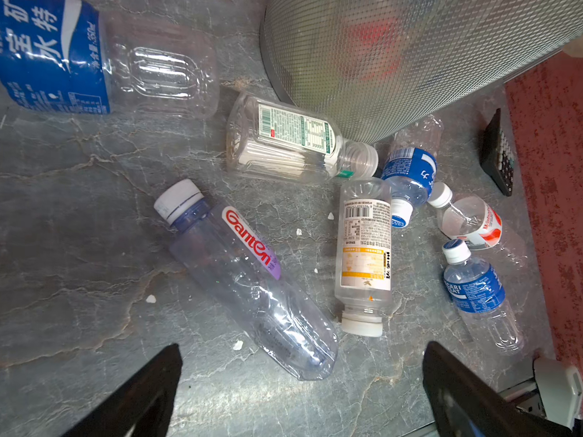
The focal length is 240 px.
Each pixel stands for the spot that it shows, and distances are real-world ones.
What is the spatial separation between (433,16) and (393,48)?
0.03 m

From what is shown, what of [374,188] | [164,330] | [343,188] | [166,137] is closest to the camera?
[164,330]

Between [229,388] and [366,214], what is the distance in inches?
7.54

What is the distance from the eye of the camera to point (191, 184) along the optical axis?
18.7 centimetres

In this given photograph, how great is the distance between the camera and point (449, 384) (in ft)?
0.25

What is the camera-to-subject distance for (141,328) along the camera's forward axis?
18.9 centimetres

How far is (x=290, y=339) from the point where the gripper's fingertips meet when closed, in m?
0.10

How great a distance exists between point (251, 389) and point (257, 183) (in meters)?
0.18

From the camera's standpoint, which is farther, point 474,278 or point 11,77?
point 474,278

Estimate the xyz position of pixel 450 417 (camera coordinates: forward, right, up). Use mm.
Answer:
(79, 53, -61)

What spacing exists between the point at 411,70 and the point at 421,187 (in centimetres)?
13.7

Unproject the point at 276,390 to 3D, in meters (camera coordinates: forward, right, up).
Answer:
(0.226, -0.014, -0.147)

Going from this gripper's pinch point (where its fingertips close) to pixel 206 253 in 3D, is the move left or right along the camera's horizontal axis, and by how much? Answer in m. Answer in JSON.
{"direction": "left", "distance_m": 0.063}

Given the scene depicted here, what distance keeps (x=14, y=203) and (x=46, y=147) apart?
4.1 cm

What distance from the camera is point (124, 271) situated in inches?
7.50

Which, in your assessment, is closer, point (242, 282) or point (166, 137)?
point (242, 282)

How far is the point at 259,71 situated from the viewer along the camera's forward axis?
280mm

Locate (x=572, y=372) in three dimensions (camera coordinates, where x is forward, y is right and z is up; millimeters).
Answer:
(419, 505, -259)

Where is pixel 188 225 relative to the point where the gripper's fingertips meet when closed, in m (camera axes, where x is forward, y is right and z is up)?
(0.084, -0.076, 0.045)

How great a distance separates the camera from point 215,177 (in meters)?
0.23

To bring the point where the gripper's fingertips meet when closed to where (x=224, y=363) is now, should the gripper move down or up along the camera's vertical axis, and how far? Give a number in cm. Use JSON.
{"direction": "down", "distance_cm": 6.4}

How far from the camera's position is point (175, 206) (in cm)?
17.7

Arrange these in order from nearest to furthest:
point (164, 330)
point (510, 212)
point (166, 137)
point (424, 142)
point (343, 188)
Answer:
1. point (164, 330)
2. point (166, 137)
3. point (343, 188)
4. point (424, 142)
5. point (510, 212)

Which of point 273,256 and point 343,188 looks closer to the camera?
point 273,256

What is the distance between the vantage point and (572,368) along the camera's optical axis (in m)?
0.42

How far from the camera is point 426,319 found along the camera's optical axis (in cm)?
33.9

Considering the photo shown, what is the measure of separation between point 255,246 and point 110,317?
113 mm
